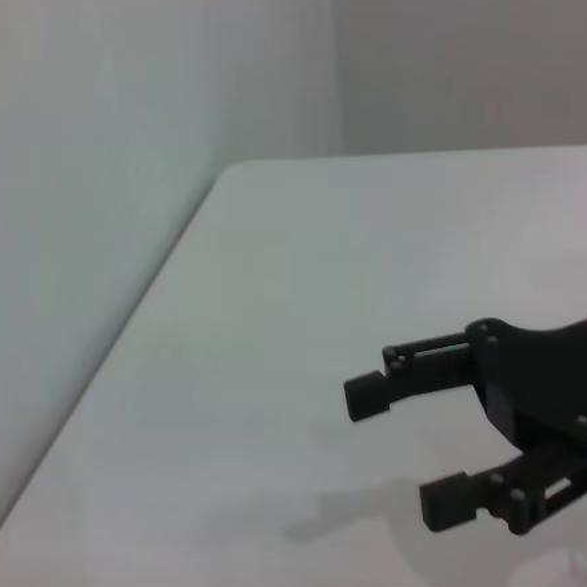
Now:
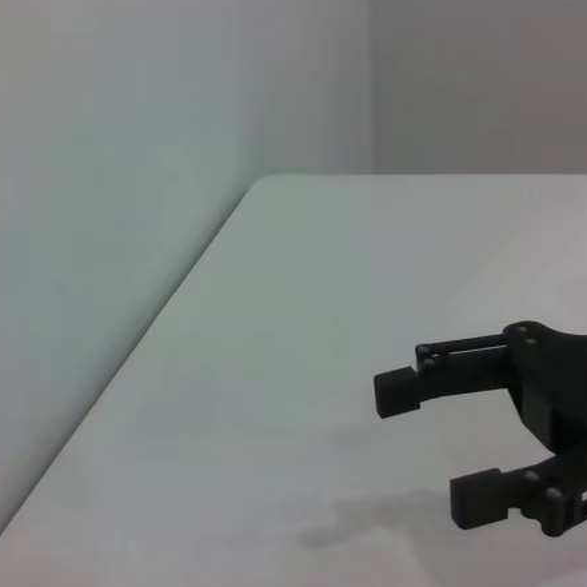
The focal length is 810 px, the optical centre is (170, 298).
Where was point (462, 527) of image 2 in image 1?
[433, 530]
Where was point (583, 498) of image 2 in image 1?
[546, 496]
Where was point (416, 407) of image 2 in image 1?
[386, 409]
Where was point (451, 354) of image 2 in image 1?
[416, 355]
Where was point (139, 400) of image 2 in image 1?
[119, 406]
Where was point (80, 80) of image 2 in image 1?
[40, 91]
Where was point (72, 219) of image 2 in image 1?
[41, 230]
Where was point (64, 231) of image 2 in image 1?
[33, 243]
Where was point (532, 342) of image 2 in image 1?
[494, 340]
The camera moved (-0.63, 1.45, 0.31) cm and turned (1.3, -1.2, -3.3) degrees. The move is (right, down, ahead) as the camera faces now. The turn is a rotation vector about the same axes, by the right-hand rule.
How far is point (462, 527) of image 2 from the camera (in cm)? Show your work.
Match in image 1: (433, 530)
Lens distortion: small
Without the rotation = (433, 530) rotated by (-1.3, 1.2, 3.3) degrees = (439, 567)
Parallax in y = 567 - 527 = 40 px
Pixels from centre = 567 - 298 = 269 px
Depth = (focal length * move down - pixels from centre * move ahead) / parallax = (810 * 1.45 - 269 * 0.31) / 40 = (1174.5 - 83.39) / 40 = 1091.11 / 40 = 27.3 cm
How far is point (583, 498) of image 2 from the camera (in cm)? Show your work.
Match in image 1: (546, 496)
Lens distortion: small
Without the rotation = (546, 496) rotated by (-1.3, 1.2, 3.3) degrees = (556, 540)
Parallax in y = 540 - 498 = 42 px
Pixels from centre = 540 - 298 = 242 px
Depth = (focal length * move down - pixels from centre * move ahead) / parallax = (810 * 1.45 - 242 * 0.31) / 42 = (1174.5 - 75.02) / 42 = 1099.48 / 42 = 26.2 cm
